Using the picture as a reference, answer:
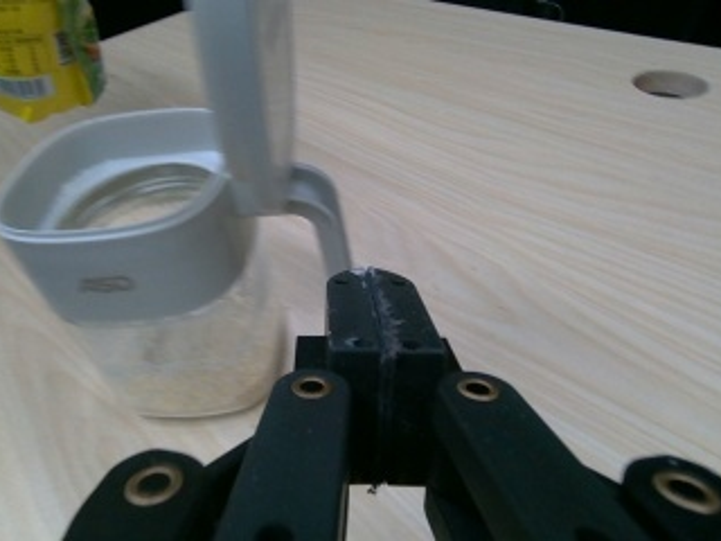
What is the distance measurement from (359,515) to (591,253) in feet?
0.581

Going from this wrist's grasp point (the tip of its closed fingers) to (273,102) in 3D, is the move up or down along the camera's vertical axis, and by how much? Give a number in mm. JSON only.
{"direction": "up", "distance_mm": 47}

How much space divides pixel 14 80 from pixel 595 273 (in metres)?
0.357

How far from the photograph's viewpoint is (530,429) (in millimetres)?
62

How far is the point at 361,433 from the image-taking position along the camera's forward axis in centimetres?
7.7

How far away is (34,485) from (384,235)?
0.204m

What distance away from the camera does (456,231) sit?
0.282 metres

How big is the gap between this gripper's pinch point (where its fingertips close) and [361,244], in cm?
16.6

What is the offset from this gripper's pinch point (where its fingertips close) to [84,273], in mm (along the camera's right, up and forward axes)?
(-80, 6, 25)

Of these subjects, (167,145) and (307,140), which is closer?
(167,145)

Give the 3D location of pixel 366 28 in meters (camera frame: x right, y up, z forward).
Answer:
(0.005, 0.259, 0.525)

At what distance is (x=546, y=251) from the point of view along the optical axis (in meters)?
0.267

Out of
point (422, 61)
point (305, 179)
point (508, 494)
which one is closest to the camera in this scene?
point (508, 494)

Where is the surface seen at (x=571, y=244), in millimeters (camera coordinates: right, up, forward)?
(111, 14, 270)

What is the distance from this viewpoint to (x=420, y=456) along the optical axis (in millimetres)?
78

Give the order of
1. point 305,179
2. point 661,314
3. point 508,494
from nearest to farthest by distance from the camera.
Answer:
point 508,494 < point 305,179 < point 661,314

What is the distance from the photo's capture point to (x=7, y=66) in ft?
0.927

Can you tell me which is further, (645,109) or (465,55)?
(465,55)

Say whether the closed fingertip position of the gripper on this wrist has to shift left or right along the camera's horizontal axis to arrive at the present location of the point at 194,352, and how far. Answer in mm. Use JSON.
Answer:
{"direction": "left", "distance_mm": 59}

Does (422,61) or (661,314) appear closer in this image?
(661,314)

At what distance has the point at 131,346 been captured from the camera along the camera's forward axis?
16.4cm

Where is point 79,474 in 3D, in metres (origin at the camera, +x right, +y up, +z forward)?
(-0.113, -0.082, 0.187)

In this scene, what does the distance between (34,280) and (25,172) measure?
4.1cm

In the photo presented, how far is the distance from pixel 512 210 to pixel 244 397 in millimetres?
185

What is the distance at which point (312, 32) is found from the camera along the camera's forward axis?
1.738 feet

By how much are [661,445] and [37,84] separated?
1.251 feet

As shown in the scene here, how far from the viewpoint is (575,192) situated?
301 millimetres
